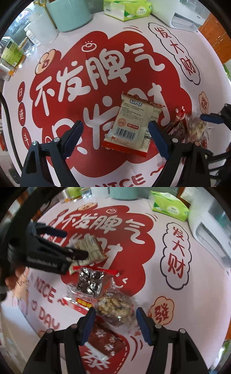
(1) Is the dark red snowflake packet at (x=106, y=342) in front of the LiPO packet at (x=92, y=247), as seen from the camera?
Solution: yes
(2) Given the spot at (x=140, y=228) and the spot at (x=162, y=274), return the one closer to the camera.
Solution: the spot at (x=162, y=274)
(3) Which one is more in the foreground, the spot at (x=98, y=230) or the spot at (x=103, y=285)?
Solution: the spot at (x=103, y=285)
